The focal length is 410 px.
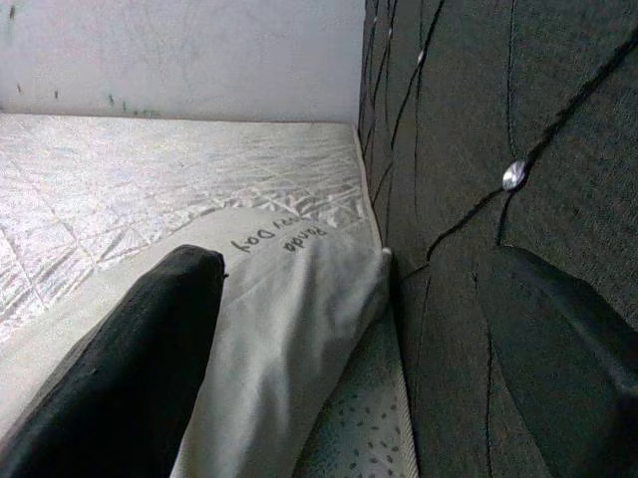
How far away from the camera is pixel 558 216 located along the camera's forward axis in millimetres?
198

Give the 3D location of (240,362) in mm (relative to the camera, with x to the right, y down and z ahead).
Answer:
(-70, 113, 358)

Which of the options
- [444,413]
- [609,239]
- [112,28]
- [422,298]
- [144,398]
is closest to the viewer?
[144,398]

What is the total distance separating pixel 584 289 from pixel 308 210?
79.6 centimetres

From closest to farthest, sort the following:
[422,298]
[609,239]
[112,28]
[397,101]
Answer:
[609,239] → [422,298] → [397,101] → [112,28]

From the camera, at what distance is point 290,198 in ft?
2.972

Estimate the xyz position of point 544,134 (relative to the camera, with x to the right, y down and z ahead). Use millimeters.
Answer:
(118, -53, 214)

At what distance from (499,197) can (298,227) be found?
0.312m

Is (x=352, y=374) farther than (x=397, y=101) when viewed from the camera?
No

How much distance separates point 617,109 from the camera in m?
0.163

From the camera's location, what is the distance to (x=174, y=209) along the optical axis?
86.4 cm

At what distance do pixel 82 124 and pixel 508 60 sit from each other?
4.476ft

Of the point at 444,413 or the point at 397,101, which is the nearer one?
the point at 444,413

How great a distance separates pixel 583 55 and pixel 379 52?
71.8cm

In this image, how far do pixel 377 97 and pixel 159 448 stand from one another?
856mm

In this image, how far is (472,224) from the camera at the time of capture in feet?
0.997

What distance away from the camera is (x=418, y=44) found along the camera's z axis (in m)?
0.505

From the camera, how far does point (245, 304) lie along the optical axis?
0.408m

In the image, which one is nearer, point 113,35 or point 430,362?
point 430,362

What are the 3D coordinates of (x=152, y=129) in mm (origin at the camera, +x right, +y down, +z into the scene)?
(-519, -324, 1250)

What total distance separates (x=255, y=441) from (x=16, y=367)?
0.206 metres

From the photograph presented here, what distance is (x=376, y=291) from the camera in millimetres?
522

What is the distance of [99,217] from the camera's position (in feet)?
2.733
